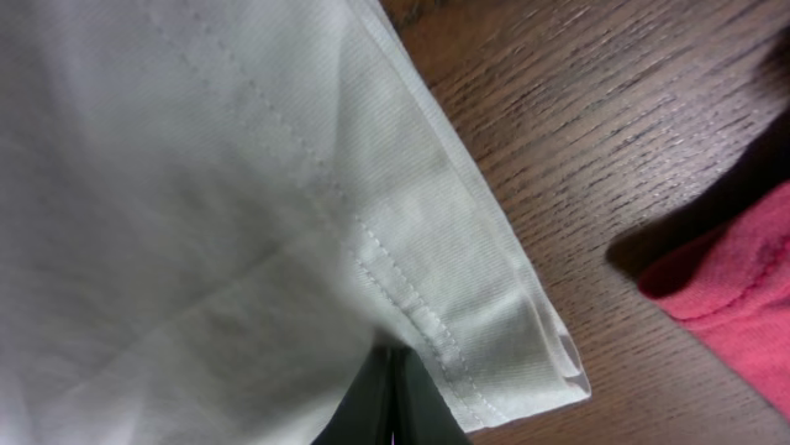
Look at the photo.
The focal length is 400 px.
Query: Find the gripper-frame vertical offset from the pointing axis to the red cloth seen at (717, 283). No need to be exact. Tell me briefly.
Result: Roughly 1 inch up.
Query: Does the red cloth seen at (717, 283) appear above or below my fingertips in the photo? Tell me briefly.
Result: In the photo, the red cloth seen at (717, 283) is above the fingertips.
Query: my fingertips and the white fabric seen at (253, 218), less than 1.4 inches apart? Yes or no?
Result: no
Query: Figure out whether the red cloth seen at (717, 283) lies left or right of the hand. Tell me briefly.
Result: Right, no doubt.
